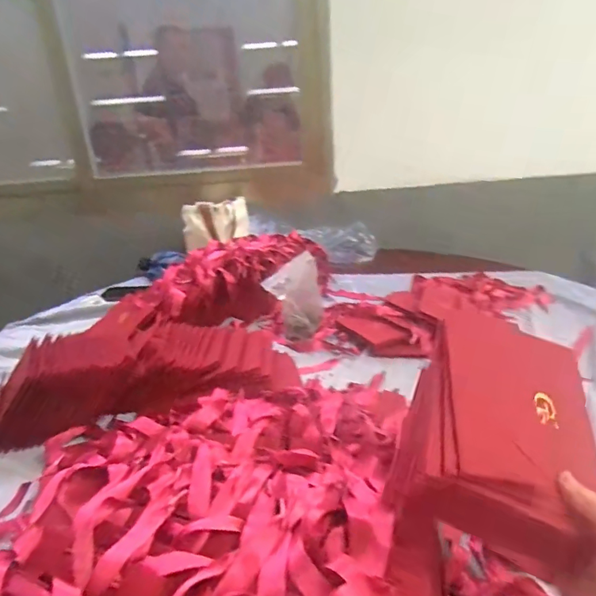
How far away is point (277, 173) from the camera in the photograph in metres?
1.531

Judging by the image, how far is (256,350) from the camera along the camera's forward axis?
0.735 meters

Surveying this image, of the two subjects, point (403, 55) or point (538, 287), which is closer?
point (538, 287)

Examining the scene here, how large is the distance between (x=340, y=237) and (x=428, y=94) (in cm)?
52.2

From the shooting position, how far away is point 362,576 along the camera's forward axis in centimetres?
34.2

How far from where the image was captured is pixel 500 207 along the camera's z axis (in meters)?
1.456

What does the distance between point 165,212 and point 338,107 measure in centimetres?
90.4

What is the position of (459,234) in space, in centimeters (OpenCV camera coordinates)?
(54.1, -21.2, 150.4)

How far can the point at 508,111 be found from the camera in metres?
1.383

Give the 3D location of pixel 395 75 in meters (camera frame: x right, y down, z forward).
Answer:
(0.303, -0.693, 1.400)

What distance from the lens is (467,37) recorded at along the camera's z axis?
135.4 cm

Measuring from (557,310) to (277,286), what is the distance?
61.5 centimetres

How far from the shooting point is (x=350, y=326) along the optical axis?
2.960 ft

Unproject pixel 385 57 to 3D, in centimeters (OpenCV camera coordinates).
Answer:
(26.9, -73.7, 138.2)

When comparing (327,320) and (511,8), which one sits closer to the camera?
(327,320)

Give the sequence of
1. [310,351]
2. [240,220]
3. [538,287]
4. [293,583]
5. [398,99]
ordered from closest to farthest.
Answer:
[293,583], [310,351], [538,287], [240,220], [398,99]

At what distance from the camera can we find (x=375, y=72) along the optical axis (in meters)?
1.398

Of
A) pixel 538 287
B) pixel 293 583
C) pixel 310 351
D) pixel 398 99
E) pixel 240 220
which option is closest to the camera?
pixel 293 583

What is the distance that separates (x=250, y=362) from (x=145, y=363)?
15.8 cm

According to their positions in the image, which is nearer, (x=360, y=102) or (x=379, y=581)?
(x=379, y=581)

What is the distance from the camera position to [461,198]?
147.6cm

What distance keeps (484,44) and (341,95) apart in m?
0.445

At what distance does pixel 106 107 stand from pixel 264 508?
6.479ft
